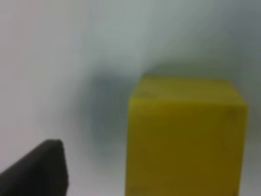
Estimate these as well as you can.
Prompt: With depth held fixed, what translation aligns the gripper with the cube at (x=186, y=136)? (Unit: centimeters) No need to be exact.
Response: Right 0 centimetres, up 1 centimetre.

Prompt: Along the viewing direction, how far away is the cube at (x=186, y=136)? (Unit: centimeters) No need to be exact.
Response: About 11 centimetres.

